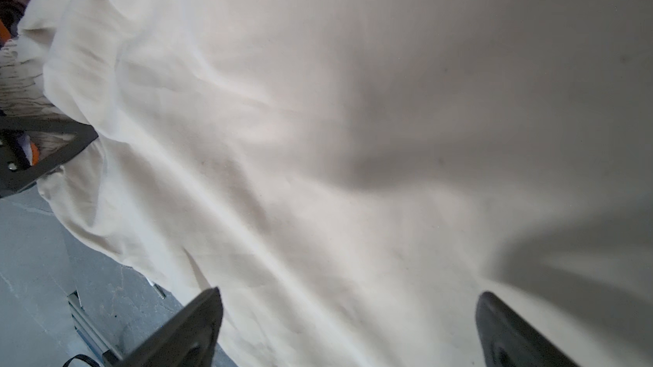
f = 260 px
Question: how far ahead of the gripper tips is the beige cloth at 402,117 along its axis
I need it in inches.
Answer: 1.8

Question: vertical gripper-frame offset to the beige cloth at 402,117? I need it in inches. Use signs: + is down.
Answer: -2.0

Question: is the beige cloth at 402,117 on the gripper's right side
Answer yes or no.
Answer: yes

